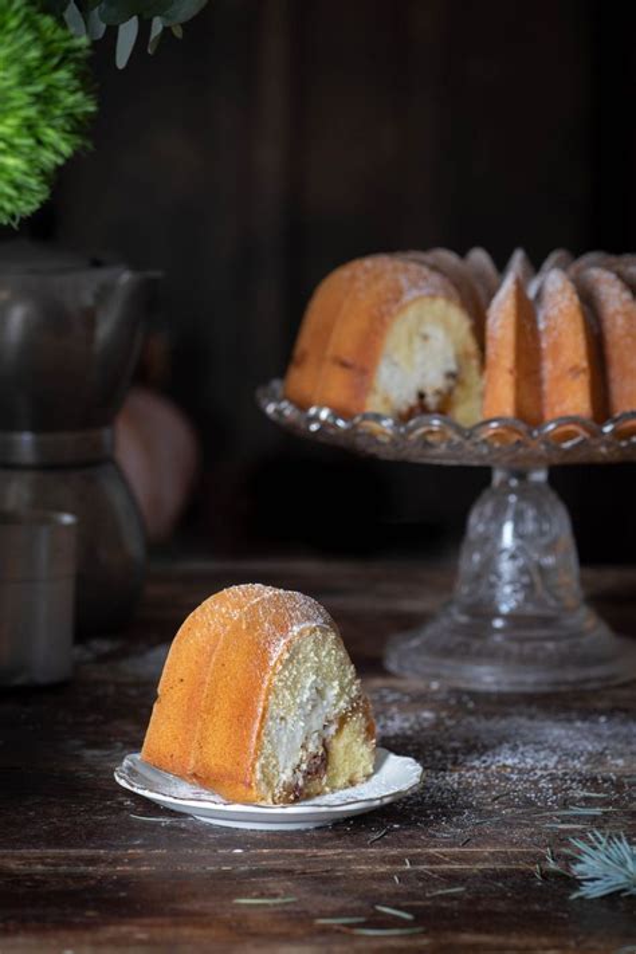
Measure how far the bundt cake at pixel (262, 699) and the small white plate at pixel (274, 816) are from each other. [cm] 5.6
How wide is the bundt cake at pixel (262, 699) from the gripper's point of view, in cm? 10.2
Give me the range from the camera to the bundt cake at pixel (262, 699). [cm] 122.9
